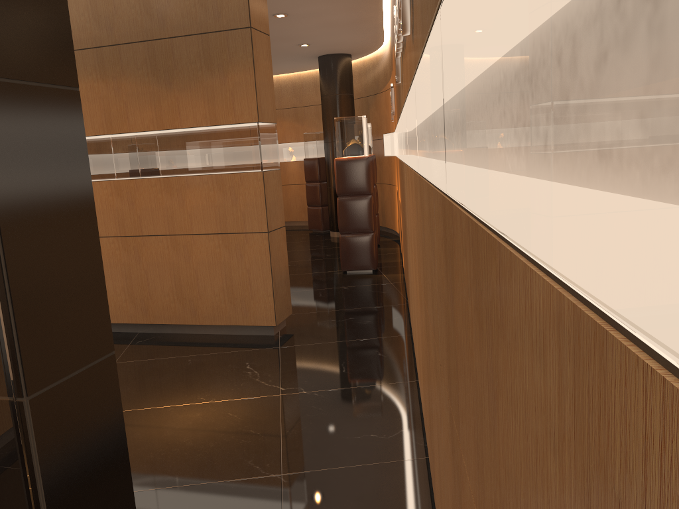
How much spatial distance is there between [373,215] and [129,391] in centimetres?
416

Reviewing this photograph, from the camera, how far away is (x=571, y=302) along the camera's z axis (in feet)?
1.33

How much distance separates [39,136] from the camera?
1711mm

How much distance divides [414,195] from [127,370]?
9.27 ft

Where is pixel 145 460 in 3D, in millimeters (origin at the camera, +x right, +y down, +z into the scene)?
(-1039, 1107, 3151)

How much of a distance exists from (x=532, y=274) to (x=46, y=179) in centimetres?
162

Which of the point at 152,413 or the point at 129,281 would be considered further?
the point at 129,281

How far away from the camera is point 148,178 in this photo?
521cm

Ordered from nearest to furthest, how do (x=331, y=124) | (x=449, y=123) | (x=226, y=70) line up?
(x=449, y=123), (x=226, y=70), (x=331, y=124)

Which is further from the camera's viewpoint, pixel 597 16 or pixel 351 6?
pixel 351 6

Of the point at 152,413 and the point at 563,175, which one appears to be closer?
the point at 563,175

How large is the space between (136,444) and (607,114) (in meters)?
3.48

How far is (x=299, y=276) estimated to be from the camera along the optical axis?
770cm

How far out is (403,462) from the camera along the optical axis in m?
2.96

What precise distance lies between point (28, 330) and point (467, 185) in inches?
52.6

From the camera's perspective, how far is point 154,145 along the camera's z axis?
5.14m

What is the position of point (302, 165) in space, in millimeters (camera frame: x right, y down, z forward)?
(-812, -1968, 12975)

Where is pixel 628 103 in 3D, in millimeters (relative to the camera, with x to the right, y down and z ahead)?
(151, -79, 306)

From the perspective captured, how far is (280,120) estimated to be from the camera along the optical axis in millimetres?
12986

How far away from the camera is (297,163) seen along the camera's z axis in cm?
1302

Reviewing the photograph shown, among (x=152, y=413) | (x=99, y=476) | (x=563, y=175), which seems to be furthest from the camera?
(x=152, y=413)

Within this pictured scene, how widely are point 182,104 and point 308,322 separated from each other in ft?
7.39

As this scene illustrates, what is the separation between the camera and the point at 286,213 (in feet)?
43.8
